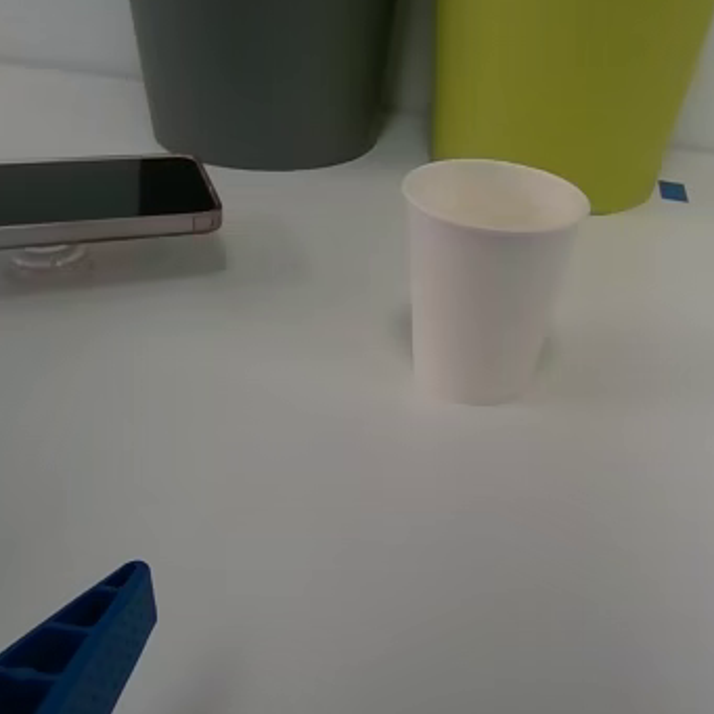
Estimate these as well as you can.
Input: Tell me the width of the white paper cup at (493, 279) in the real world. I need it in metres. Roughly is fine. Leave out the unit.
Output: 0.06
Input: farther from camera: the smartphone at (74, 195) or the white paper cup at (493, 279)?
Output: smartphone
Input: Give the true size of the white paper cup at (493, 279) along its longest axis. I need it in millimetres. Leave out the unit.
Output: 99
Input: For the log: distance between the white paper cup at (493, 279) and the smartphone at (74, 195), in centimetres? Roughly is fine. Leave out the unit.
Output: 21
